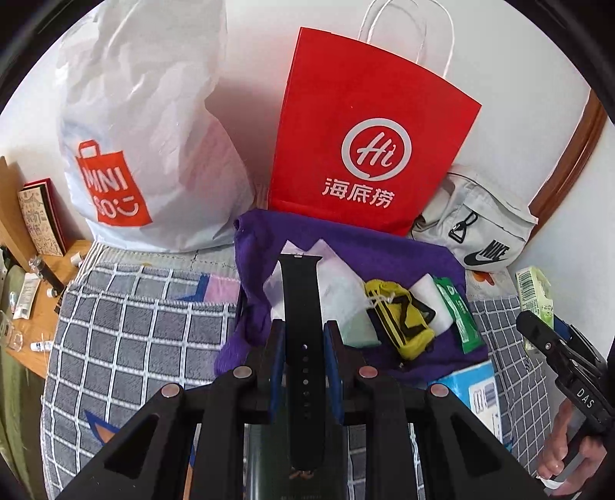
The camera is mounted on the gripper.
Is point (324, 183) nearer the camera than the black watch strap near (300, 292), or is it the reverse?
The black watch strap near (300, 292)
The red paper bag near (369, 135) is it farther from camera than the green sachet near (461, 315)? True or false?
False
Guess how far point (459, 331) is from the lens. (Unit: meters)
0.26 m
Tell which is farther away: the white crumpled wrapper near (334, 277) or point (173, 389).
The white crumpled wrapper near (334, 277)
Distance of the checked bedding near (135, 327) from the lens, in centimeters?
21 cm
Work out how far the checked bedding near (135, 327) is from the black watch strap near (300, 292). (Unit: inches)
8 in
